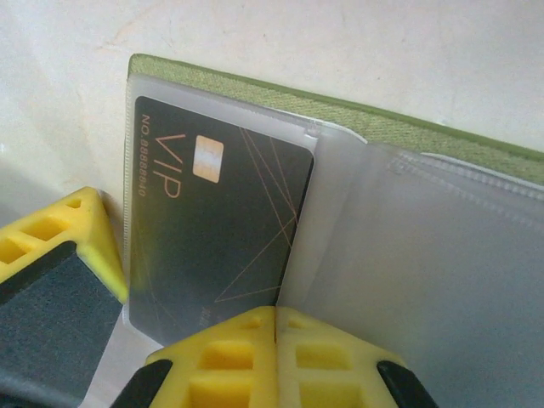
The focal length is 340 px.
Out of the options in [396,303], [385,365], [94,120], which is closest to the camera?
[385,365]

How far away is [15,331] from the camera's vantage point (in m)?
0.079

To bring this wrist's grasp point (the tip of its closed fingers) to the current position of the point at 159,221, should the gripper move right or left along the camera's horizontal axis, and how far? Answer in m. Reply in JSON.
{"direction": "left", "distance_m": 0.036}

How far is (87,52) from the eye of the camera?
0.359 ft

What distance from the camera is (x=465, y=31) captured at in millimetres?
65

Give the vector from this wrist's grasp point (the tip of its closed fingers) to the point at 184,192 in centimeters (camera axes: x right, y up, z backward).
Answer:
(-2.7, 3.7, -0.4)

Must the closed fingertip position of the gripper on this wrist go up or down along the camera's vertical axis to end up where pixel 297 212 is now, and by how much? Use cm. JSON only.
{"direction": "up", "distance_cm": 3.2}

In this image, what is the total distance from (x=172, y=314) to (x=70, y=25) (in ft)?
0.338

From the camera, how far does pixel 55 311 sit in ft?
0.292

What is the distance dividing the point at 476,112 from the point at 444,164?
0.012m

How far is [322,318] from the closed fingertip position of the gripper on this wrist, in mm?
14

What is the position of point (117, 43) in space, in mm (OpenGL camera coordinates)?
(-47, 50, -103)

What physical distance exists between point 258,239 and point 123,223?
0.063 meters

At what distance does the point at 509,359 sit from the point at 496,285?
0.062ft

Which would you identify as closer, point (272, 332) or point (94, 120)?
point (272, 332)

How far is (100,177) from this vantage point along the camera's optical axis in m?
0.124

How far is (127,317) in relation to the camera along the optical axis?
5.22 inches

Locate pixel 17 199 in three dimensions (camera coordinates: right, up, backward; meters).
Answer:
(-0.119, 0.002, -0.155)

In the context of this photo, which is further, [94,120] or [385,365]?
[94,120]

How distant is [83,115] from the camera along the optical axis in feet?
0.389

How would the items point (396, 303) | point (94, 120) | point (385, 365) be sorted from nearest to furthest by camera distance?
1. point (385, 365)
2. point (396, 303)
3. point (94, 120)

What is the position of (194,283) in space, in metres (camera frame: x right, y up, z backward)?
(-0.025, -0.026, -0.107)

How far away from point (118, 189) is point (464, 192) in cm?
10.9

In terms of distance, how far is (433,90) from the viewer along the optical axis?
70 millimetres

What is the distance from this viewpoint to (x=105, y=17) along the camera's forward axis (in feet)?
0.334

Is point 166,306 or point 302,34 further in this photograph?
point 166,306
